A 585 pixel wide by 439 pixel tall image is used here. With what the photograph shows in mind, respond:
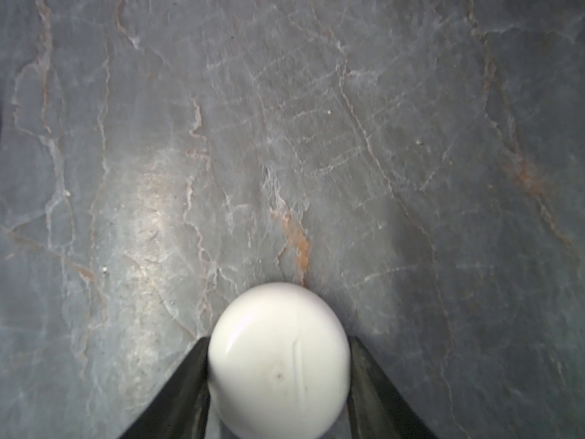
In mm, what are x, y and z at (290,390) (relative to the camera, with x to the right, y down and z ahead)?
(-1, 49, 77)

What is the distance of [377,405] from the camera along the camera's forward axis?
6.7cm

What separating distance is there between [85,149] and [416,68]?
0.482 ft

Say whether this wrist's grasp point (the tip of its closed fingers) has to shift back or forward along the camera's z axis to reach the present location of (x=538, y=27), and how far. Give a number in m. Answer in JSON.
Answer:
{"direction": "forward", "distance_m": 0.019}

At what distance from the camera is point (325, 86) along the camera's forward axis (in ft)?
0.35

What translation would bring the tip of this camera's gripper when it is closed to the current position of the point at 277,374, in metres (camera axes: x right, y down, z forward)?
(0.002, -0.003, -0.018)

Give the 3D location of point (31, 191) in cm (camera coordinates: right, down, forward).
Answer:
(-11.1, -1.1, 9.6)

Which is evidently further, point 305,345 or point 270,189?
point 270,189

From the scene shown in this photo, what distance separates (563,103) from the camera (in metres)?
0.11

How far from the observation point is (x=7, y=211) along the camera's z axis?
9.4 cm

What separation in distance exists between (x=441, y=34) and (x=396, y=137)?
0.160ft

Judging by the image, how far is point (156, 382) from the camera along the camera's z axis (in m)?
0.10

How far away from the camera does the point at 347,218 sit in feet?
0.34

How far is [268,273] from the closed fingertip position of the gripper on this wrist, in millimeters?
29

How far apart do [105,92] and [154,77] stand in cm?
2.2

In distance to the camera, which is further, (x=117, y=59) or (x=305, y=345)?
(x=117, y=59)

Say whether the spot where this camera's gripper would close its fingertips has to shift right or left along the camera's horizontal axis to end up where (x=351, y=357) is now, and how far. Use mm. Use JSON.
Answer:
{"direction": "right", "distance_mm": 27}

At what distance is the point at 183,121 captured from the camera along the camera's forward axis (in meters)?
0.10

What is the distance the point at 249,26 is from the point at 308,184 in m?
0.07

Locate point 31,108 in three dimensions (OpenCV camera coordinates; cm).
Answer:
(-11.4, -4.5, 9.7)

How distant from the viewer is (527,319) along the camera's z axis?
107mm

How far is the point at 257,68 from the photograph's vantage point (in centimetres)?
10.5

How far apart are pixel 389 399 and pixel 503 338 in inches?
2.72

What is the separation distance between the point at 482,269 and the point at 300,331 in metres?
0.08
